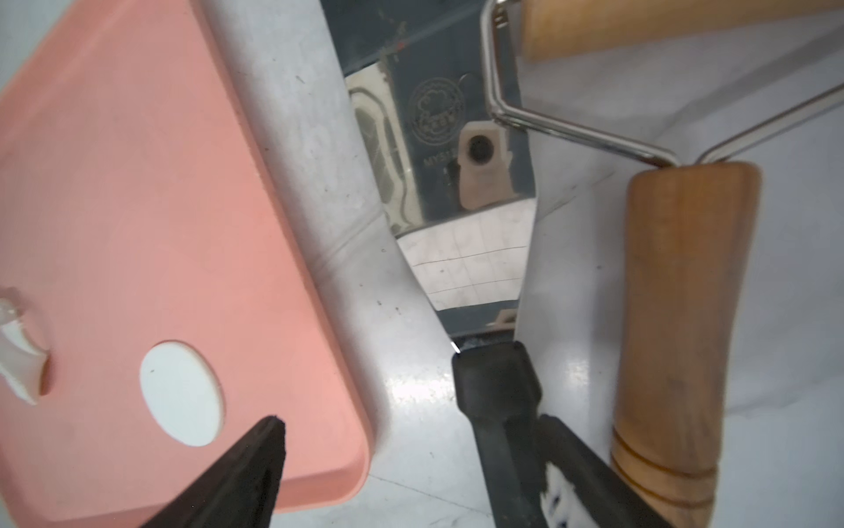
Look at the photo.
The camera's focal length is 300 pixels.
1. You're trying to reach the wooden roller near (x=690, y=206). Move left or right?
Right.
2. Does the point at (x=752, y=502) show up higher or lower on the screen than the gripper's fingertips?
Lower.
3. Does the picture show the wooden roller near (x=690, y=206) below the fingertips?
No.
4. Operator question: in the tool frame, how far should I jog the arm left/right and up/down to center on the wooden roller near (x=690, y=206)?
Right 76 millimeters / up 65 millimeters.
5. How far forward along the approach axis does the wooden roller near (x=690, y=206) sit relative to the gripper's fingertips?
Roughly 18 millimeters.
